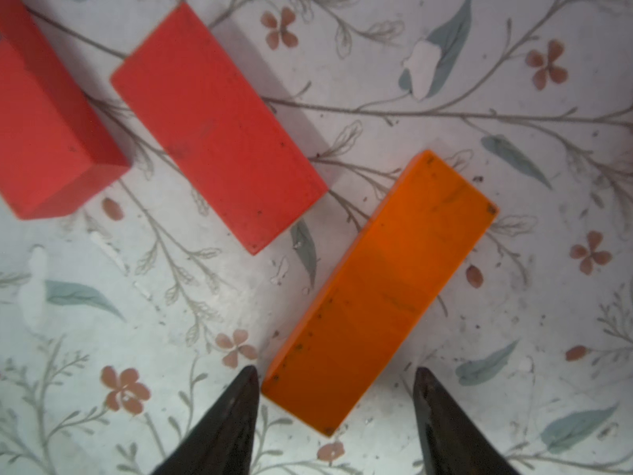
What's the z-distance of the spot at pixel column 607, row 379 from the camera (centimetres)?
Estimated at 9.5 centimetres.

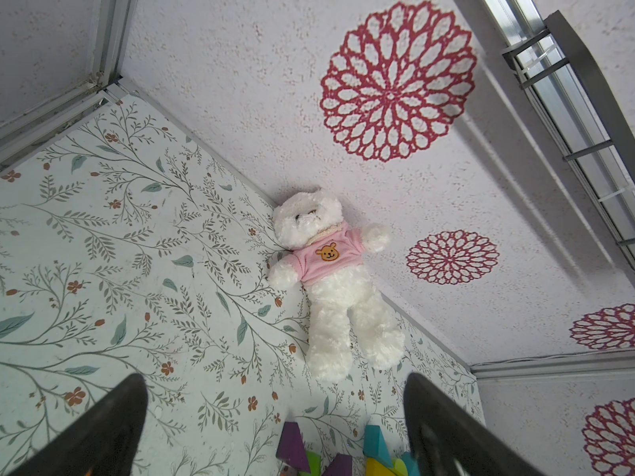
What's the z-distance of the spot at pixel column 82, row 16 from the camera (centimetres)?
Estimated at 32.5 centimetres.

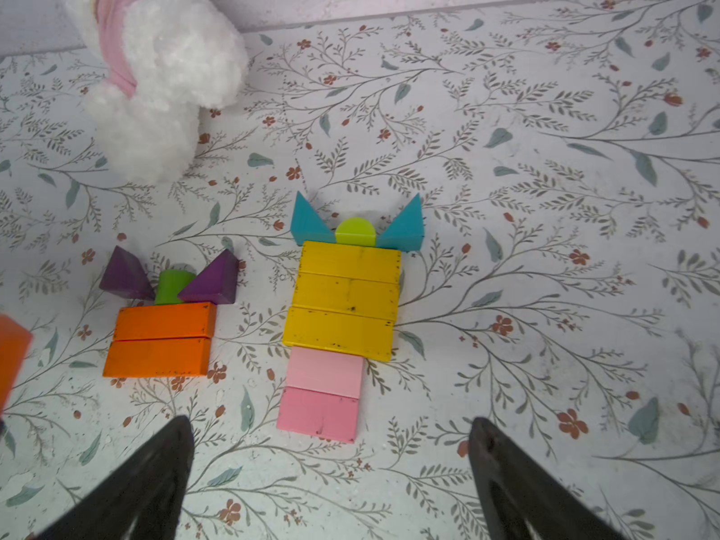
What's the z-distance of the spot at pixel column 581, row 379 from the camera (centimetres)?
Estimated at 24.9 centimetres.

